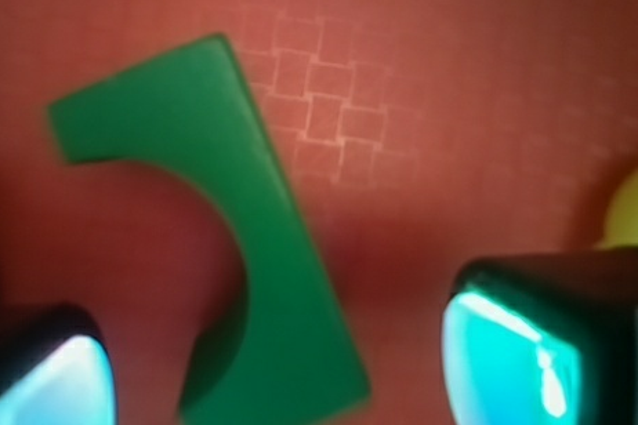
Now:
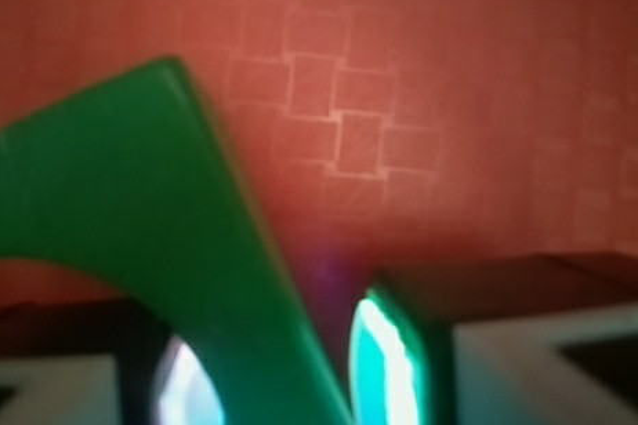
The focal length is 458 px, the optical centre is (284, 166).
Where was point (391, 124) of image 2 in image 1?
[349, 105]
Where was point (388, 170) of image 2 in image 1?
[345, 139]
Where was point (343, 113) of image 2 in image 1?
[313, 95]
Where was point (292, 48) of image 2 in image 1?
[278, 45]
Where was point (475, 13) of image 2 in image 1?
[417, 26]
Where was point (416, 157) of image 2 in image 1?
[365, 131]
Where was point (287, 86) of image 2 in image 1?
[274, 73]
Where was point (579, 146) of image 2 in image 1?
[491, 131]
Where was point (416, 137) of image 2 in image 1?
[366, 116]
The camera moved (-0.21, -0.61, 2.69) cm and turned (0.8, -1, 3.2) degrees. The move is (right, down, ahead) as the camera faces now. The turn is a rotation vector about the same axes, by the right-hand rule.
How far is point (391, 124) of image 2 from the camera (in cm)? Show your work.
Match in image 1: (349, 105)
Lens distortion: small
Without the rotation = (349, 105) rotated by (-0.8, 1, -3.2) degrees = (354, 108)
Shift in x = 354 - 391 = -37 px
Pixels from centre = 354 - 284 = 70 px
Depth = (focal length * move right - pixels from centre * move ahead) / shift = (458 * (-0.21) - 70 * 2.69) / (-37) = (-96.18 - 188.3) / (-37) = -284.48 / (-37) = 7.7 cm
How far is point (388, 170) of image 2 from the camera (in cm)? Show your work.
Match in image 1: (345, 139)
Lens distortion: small
Without the rotation = (345, 139) rotated by (-0.8, 1, -3.2) degrees = (352, 142)
Shift in x = 352 - 388 = -36 px
Pixels from centre = 352 - 284 = 68 px
Depth = (focal length * move right - pixels from centre * move ahead) / shift = (458 * (-0.21) - 68 * 2.69) / (-36) = (-96.18 - 182.92) / (-36) = -279.1 / (-36) = 7.8 cm
